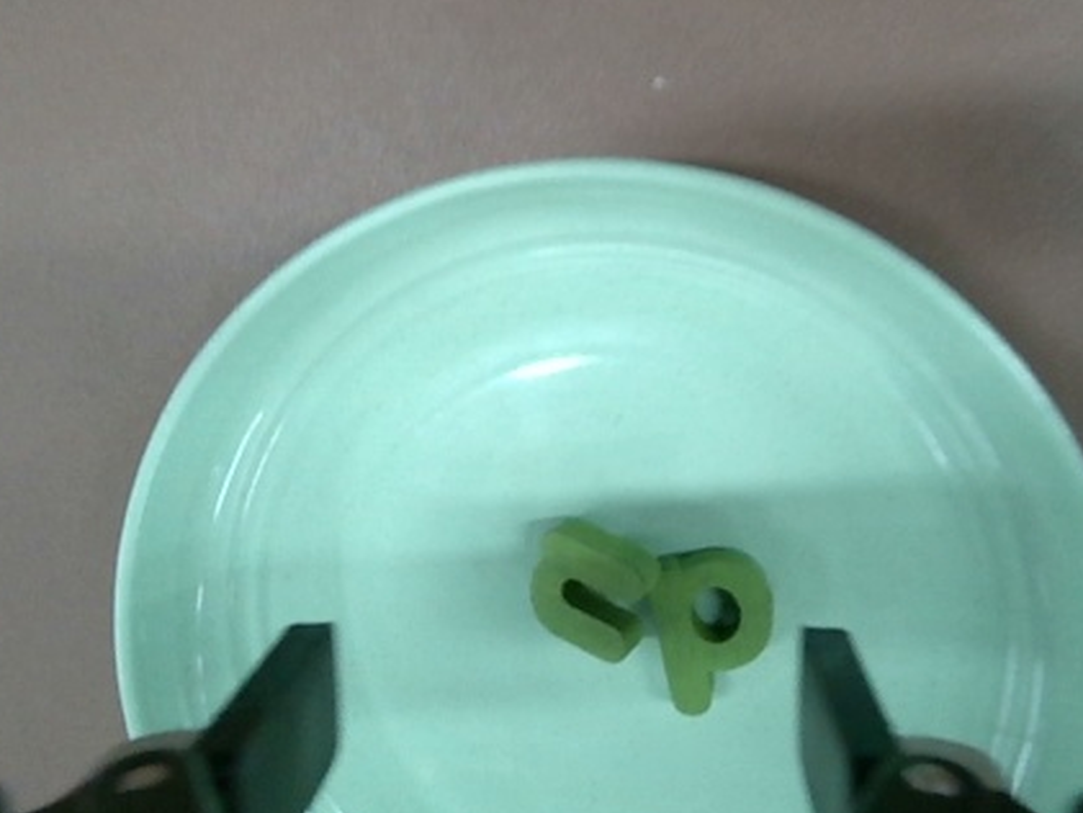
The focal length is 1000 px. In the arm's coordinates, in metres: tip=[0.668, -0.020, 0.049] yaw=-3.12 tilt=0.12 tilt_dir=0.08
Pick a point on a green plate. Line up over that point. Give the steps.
Green plate: at (675, 356)
Spot straight below the gripper: (603, 600)
Offset right in the image ~ 0.015 m
Offset up in the image ~ 0.051 m
Image right, in the arm's axes = (cos(yaw), sin(yaw)) = (cos(-3.12), sin(-3.12)) = (-1.000, -0.022)
Image up, in the arm's axes = (-sin(yaw), cos(yaw)) = (0.022, -1.000)
Move = offset right * image right + offset up * image up = 0.015 * (-1.000, -0.022) + 0.051 * (0.022, -1.000) = (-0.014, -0.051) m
Target = tip + move = (0.668, -0.020) + (-0.014, -0.051) = (0.654, -0.071) m
Distance to move = sqrt((-0.014)**2 + (-0.051)**2) = 0.053 m
Lined up before moving (within 0.02 m)? 0.053 >= 0.02, so no
